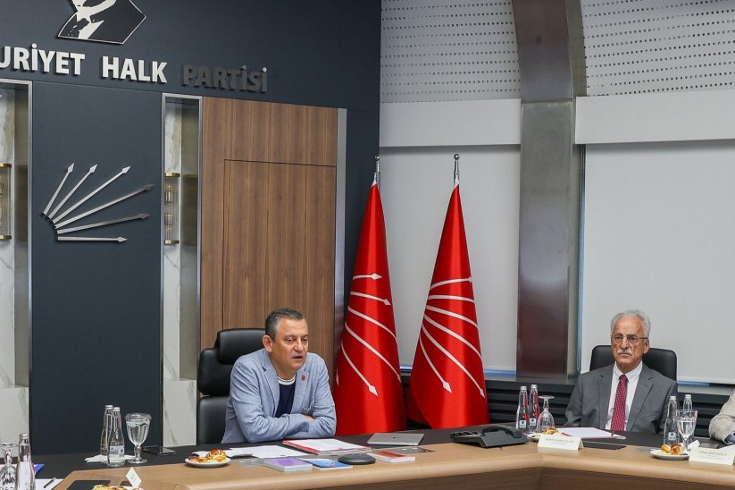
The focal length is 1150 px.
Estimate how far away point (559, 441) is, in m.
4.535
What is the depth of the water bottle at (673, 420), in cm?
447.7
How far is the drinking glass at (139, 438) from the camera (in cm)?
393.6
